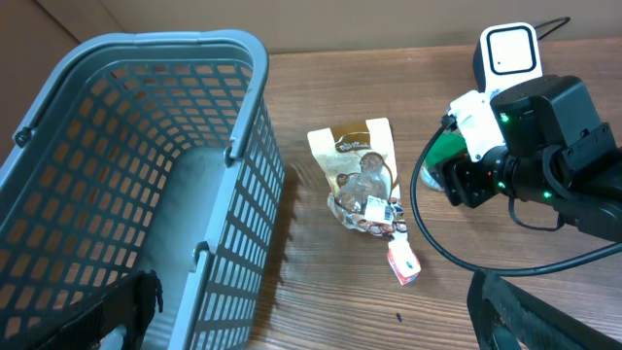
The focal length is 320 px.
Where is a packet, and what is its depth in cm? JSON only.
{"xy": [353, 152], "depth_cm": 55.1}
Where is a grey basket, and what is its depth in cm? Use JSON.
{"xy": [143, 175], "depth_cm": 54.5}
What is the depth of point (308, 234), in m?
0.545
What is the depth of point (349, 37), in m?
0.692
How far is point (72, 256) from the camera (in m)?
0.437
